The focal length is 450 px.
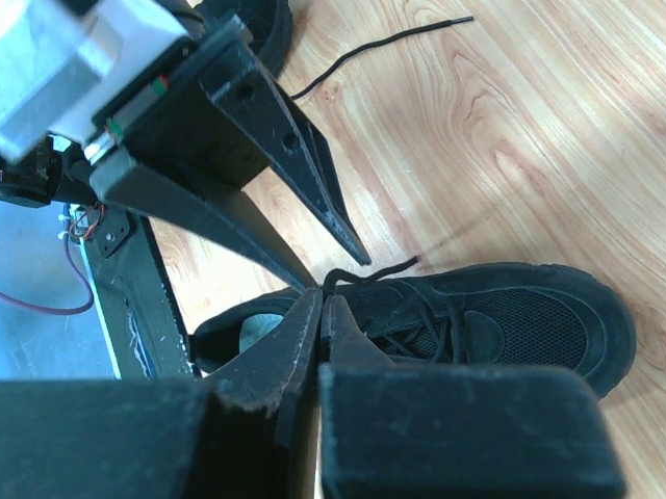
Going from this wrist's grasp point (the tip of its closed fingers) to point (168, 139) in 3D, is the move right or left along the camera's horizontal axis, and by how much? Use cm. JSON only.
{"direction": "left", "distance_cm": 6.3}

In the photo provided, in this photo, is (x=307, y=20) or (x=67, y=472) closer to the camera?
(x=67, y=472)

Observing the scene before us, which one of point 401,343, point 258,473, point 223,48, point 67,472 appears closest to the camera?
point 67,472

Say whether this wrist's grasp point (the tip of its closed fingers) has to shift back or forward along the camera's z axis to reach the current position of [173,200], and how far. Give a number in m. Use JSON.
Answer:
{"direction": "forward", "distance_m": 0.034}

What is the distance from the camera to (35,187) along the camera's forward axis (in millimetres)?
491

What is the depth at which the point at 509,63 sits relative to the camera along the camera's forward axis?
31.4 centimetres

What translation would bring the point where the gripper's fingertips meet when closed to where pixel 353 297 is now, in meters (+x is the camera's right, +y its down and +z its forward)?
(0.016, 0.013, 0.130)

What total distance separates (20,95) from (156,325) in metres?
0.43

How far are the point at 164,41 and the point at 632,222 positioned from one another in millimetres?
271

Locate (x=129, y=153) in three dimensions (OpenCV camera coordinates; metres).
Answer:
(-0.076, -0.036, 0.168)

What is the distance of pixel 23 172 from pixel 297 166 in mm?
422

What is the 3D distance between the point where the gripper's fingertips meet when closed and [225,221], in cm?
7.4

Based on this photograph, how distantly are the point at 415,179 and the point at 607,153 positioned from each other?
0.13 metres

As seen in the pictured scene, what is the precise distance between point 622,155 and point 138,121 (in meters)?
0.27

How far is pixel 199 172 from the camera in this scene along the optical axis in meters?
0.21

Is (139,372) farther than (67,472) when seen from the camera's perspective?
Yes

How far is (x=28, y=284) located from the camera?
697 mm

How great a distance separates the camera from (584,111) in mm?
285

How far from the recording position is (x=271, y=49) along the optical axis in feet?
1.36

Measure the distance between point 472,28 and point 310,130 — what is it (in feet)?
0.62

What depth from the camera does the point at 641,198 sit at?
0.866 feet

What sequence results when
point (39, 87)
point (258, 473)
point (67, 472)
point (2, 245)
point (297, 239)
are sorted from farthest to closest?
point (2, 245)
point (297, 239)
point (39, 87)
point (258, 473)
point (67, 472)

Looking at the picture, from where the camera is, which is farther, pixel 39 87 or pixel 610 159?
pixel 610 159

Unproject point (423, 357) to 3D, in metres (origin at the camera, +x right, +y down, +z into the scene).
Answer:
(0.052, 0.062, 0.255)

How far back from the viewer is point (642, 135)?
0.27m

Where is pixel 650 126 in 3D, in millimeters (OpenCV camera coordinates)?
(193, -75, 264)

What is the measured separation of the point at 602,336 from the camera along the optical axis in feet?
0.72
